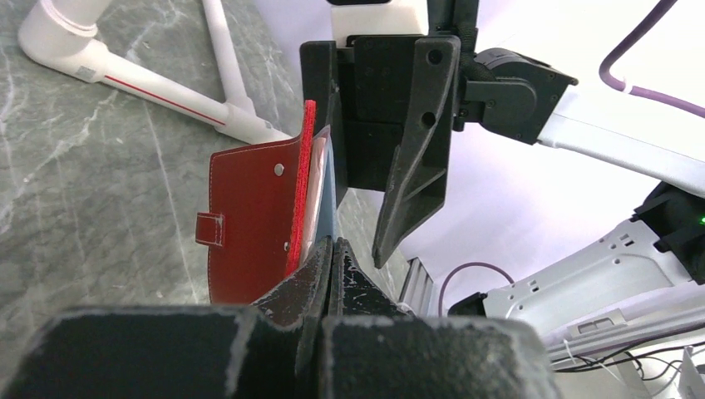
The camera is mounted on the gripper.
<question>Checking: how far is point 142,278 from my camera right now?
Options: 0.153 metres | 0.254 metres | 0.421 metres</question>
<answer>0.254 metres</answer>
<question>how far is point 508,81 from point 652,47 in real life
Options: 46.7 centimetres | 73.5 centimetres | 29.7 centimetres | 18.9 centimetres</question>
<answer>46.7 centimetres</answer>
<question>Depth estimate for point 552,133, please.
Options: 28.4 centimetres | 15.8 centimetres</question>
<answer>28.4 centimetres</answer>
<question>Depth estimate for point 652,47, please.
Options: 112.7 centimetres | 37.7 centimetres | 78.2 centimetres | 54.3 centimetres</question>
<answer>54.3 centimetres</answer>
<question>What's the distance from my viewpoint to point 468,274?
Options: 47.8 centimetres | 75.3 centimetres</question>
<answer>75.3 centimetres</answer>
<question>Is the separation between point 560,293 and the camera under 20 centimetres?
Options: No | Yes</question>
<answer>No</answer>
